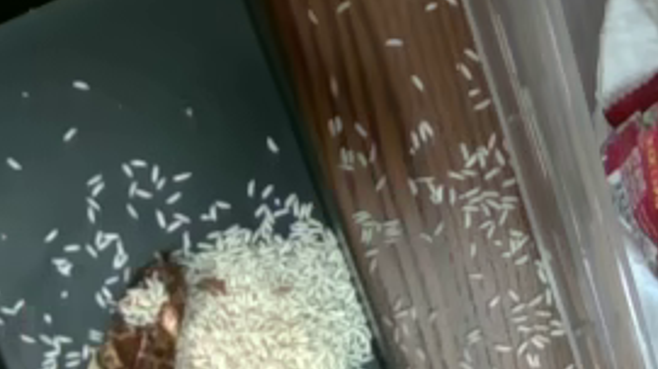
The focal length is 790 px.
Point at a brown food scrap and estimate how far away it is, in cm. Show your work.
Location: (134, 360)
Edge pixels: (108, 337), (172, 367)
Size in pixels = sqrt((172 - 108)^2 + (367 - 337)^2) = 71 px
True size ≈ 2.7 cm
Distance = focal length * true size / size in pixels = 790 * 2.7 / 71 = 30.0 cm
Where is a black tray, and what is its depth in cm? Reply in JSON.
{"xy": [108, 8], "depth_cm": 29.6}
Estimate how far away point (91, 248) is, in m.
0.313
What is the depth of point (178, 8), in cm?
29.4
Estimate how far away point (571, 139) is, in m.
0.264
